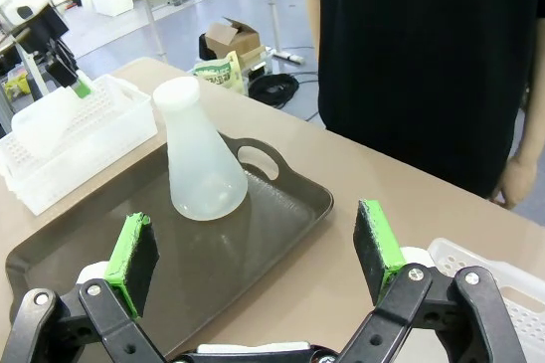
the round white cap how wide
Report lengths in meters.
Answer: Approximately 0.049 meters.
